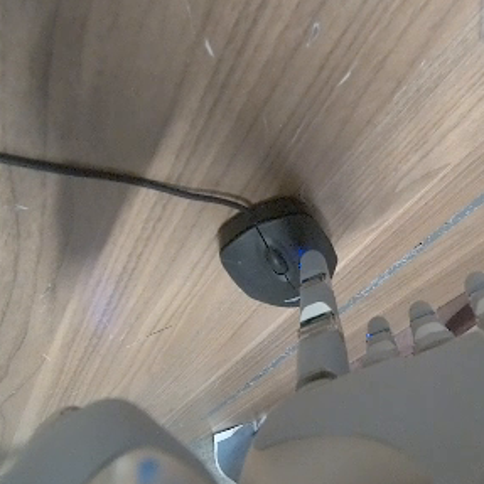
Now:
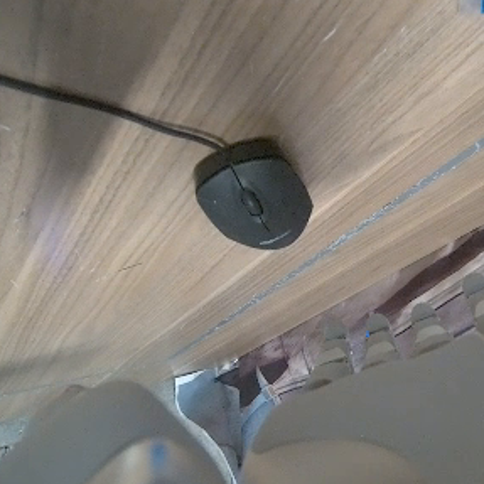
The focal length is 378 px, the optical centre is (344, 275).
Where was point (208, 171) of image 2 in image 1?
[232, 232]
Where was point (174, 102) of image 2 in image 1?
[189, 164]
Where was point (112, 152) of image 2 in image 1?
[130, 221]
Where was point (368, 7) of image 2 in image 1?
[383, 45]
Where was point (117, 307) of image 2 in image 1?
[150, 371]
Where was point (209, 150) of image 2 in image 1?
[232, 211]
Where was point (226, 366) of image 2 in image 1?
[265, 419]
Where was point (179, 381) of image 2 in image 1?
[218, 438]
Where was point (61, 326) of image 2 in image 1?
[96, 393]
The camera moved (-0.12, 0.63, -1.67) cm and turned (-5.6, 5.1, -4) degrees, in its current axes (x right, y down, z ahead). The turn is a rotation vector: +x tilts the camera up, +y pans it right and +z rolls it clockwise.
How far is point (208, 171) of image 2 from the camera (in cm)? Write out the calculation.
In image 1: (232, 232)
Lens distortion: small, but non-square pixels can throw off triangulation
Depth by eye: about 20.0 cm
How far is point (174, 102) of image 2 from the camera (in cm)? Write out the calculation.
In image 1: (189, 164)
Lens distortion: small, but non-square pixels can throw off triangulation
Depth by eye: about 16.0 cm
